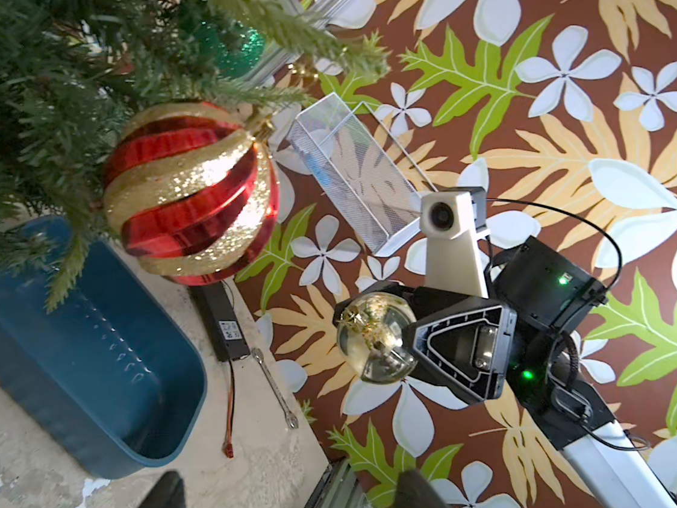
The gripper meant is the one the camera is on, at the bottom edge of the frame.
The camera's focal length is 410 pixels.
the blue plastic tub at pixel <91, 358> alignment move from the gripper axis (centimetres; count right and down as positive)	[-21.5, 19.2]
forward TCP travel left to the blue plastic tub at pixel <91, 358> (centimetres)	28.4
